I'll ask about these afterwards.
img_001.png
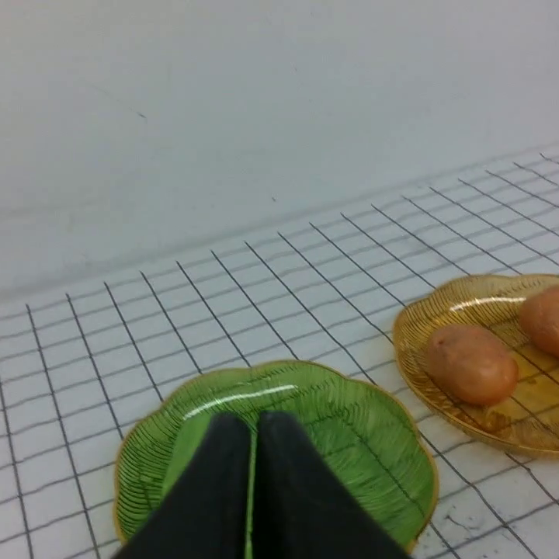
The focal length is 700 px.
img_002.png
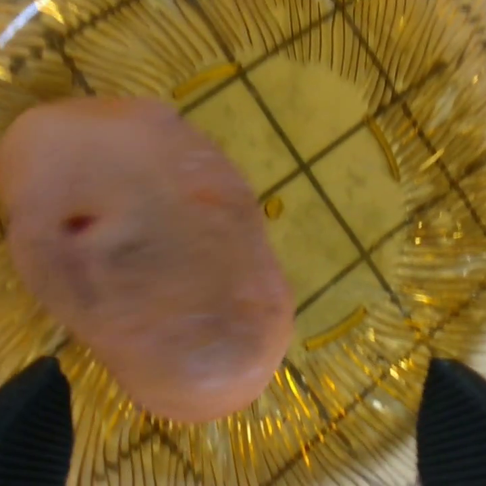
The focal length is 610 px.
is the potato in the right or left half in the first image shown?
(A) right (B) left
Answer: A
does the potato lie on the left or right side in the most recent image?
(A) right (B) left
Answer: B
